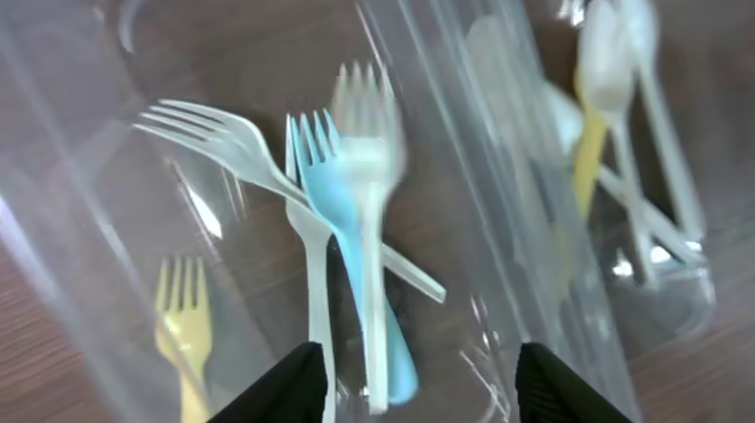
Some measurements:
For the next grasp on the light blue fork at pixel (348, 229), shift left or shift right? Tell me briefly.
The light blue fork at pixel (348, 229)? left.
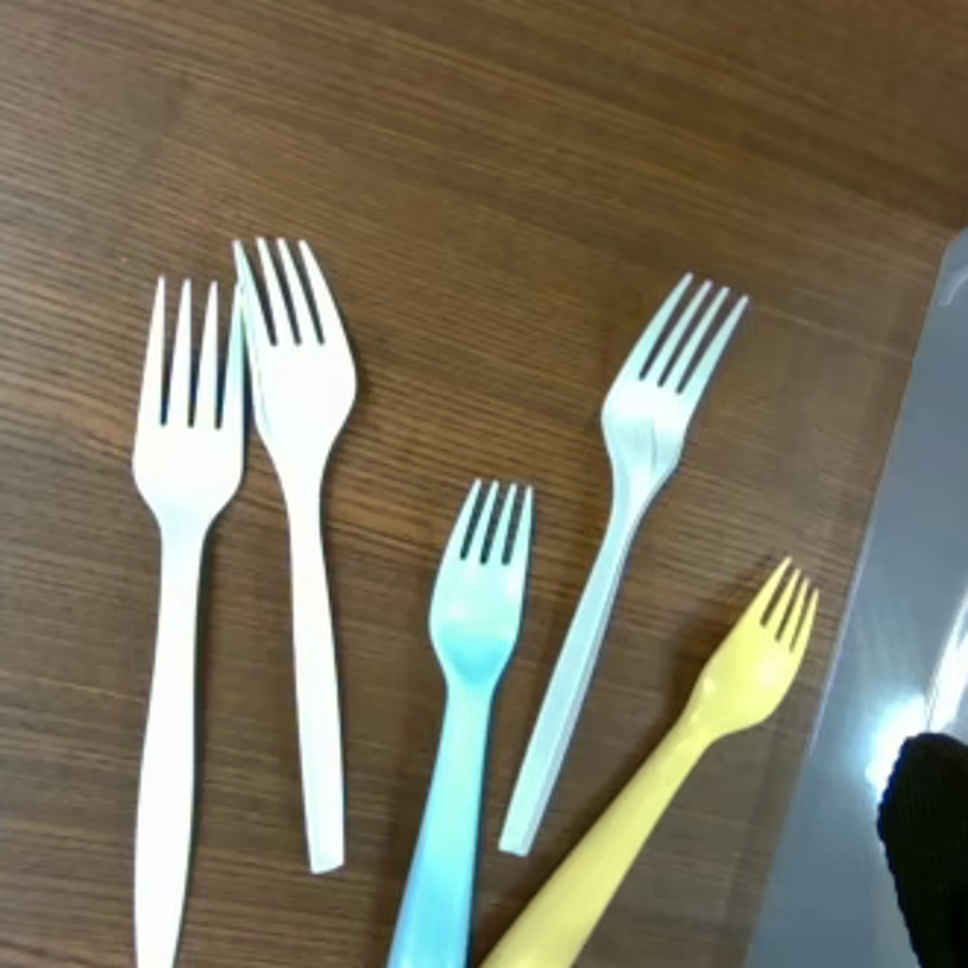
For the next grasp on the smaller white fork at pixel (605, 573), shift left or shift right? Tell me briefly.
The smaller white fork at pixel (605, 573)? right.
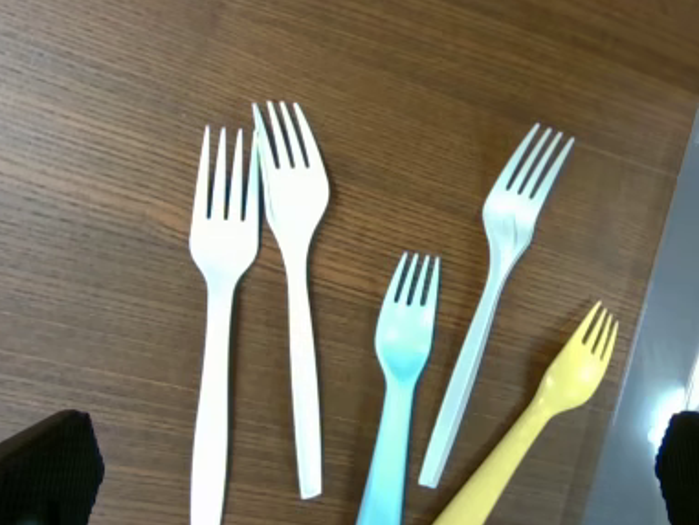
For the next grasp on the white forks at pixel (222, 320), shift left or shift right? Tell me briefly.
The white forks at pixel (222, 320)? left.
